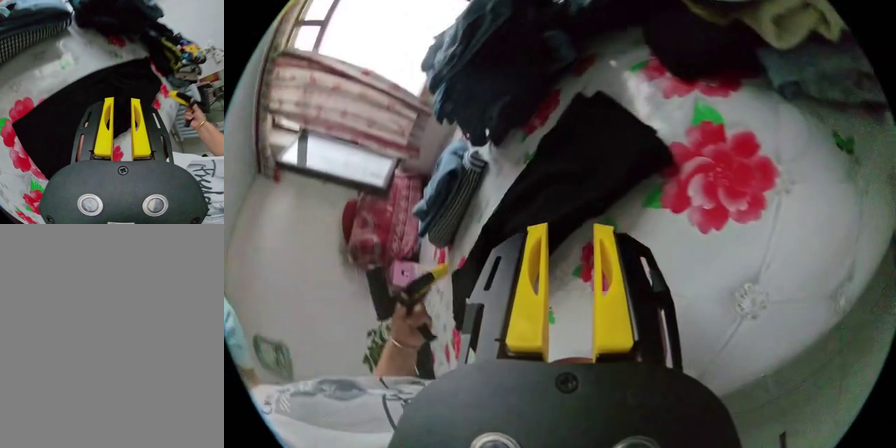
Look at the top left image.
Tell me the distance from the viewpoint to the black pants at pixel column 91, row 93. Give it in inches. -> About 10.2 in.
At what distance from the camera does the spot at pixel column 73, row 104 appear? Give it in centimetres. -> That's 23.1 cm.
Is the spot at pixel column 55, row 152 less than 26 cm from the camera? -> Yes
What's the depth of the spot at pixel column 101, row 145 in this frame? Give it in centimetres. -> Maybe 7.2 cm.
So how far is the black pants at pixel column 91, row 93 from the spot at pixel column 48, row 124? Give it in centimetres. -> They're about 14.1 cm apart.
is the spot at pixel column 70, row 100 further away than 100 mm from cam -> Yes
